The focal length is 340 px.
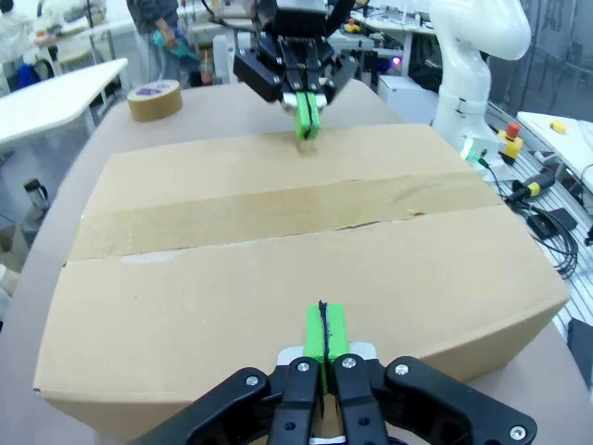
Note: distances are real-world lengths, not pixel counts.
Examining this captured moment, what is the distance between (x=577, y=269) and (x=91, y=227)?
2.574 ft

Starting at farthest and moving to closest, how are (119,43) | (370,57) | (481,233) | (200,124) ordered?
(119,43) → (370,57) → (200,124) → (481,233)

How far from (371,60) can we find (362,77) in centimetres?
12.8

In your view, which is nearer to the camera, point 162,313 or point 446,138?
point 162,313

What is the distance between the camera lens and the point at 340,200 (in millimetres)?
246

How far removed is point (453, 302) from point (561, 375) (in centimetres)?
20.1

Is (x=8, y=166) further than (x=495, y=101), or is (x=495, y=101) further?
(x=495, y=101)

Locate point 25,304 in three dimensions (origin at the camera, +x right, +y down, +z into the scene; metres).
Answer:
(-0.304, 0.088, 0.284)

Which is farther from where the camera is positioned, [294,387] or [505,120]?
[505,120]

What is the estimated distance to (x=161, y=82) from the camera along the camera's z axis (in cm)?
63.4

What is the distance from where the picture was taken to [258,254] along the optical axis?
20.8 cm

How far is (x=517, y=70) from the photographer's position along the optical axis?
2.604m

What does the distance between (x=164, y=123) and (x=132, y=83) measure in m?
3.282

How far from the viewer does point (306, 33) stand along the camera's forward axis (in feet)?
0.987

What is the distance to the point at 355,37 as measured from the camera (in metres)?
1.854

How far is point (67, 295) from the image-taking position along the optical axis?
179 millimetres

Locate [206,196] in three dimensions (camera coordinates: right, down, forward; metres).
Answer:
(-0.067, -0.023, 0.248)

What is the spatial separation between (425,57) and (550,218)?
1841 mm

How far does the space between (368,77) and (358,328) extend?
85.29 inches

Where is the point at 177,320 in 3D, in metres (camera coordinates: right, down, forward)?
(-0.065, 0.052, 0.173)

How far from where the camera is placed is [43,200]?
111.1 centimetres

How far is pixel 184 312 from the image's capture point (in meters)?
0.177

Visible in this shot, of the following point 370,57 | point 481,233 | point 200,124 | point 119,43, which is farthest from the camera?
point 119,43
